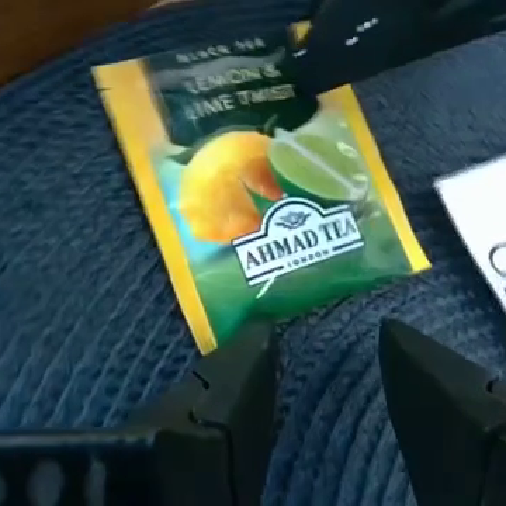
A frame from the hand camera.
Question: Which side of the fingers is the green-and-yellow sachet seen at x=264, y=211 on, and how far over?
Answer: 16 mm to the left

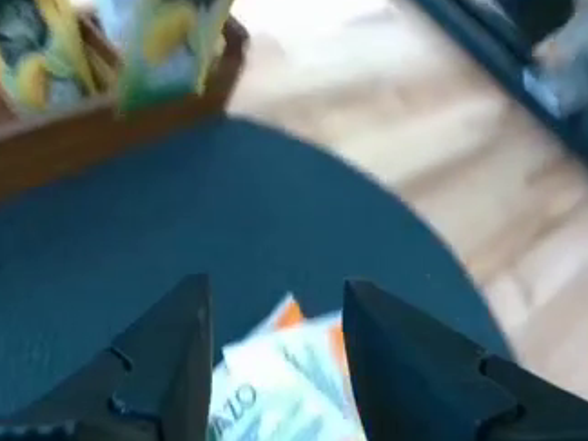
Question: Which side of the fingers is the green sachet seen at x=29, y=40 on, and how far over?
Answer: 124 mm to the left

